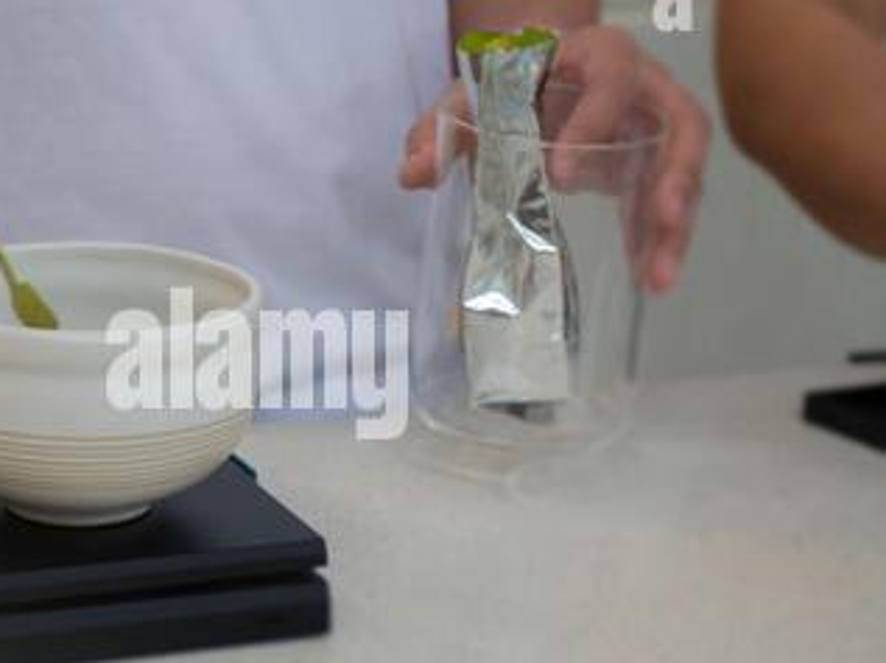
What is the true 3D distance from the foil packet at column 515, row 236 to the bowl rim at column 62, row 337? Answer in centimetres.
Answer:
approx 21.1 centimetres
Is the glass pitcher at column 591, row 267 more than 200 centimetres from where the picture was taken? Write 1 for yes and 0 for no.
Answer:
0
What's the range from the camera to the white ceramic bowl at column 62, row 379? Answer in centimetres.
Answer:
The depth is 96.5 centimetres.
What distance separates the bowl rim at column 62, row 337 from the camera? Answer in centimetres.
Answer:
Maybe 95.8 centimetres.
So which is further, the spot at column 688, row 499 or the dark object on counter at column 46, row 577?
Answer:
I'd go with the spot at column 688, row 499.
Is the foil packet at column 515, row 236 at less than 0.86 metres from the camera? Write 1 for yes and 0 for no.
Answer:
0
